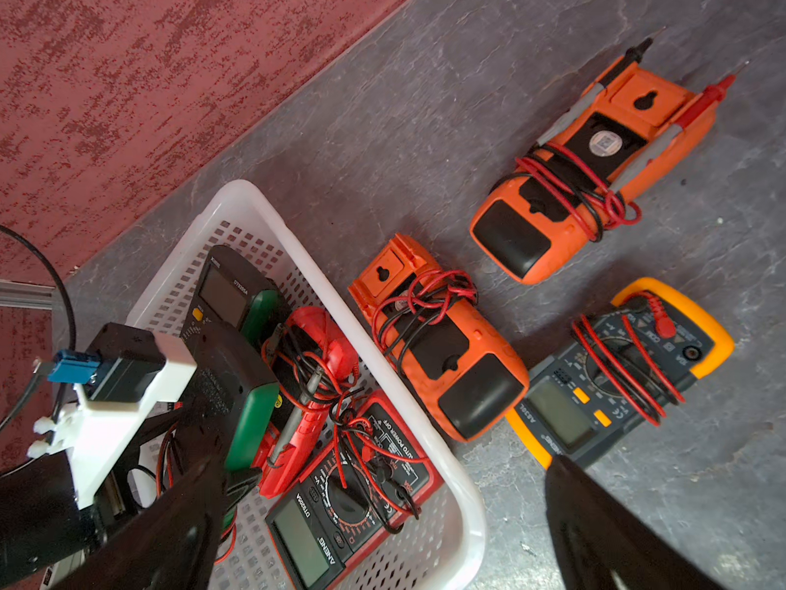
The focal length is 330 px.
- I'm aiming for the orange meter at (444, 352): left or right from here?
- Should be right.
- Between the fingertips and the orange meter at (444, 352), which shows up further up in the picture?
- In the picture, the orange meter at (444, 352) appears further up.
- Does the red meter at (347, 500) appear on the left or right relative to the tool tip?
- Left for the red meter at (347, 500).
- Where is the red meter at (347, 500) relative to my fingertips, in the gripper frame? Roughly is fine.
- In the end effector's own frame, reaching the red meter at (347, 500) takes a move of 0.03 meters left, 0.19 meters down and 0.11 meters forward.
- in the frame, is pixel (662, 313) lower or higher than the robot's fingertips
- In the frame, pixel (662, 313) appears higher than the robot's fingertips.
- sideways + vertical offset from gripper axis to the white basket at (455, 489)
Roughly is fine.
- The sideways and vertical offset from the gripper's axis to the white basket at (455, 489) is 0.04 meters right and 0.09 meters down.
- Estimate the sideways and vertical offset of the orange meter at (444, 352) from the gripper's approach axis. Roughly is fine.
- To line the gripper up with the orange meter at (444, 352) in its own frame, it should move 0.05 meters right and 0.07 meters down.
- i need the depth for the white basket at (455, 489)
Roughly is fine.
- About 0.19 meters from the camera.
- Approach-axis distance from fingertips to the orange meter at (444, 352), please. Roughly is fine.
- Estimated 0.15 meters.
